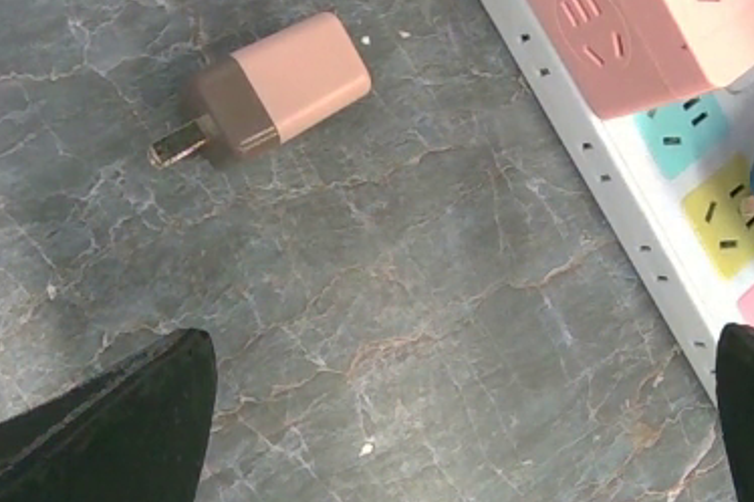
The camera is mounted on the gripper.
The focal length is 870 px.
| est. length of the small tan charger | 7cm |
